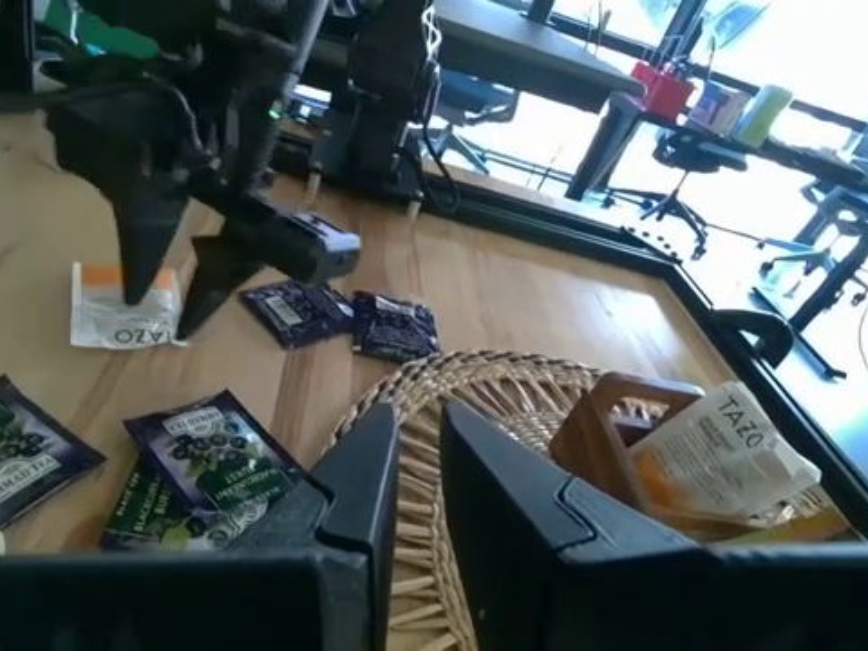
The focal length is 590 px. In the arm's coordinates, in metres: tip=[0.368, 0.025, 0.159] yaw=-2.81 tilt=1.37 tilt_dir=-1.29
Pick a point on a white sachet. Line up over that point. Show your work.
White sachet: at (722, 443)
Spot straight below the gripper: below the picture
Error right in the picture ≈ 0.206 m
Error up in the picture ≈ 0.148 m
Picture right, in the arm's axes = (cos(yaw), sin(yaw)) = (cos(-2.81), sin(-2.81)) = (-0.946, -0.326)
Picture up, in the arm's axes = (-sin(yaw), cos(yaw)) = (0.326, -0.946)
Move = error right × picture right + error up × picture up = 0.206 × (-0.946, -0.326) + 0.148 × (0.326, -0.946) = (-0.147, -0.207) m
New position = tip + move = (0.368, 0.025) + (-0.147, -0.207) = (0.221, -0.182) m
Distance to move = √((-0.147)² + (-0.207)²) = 0.254 m
Already lined up (within 0.02 m)? 0.254 ≥ 0.02, so no
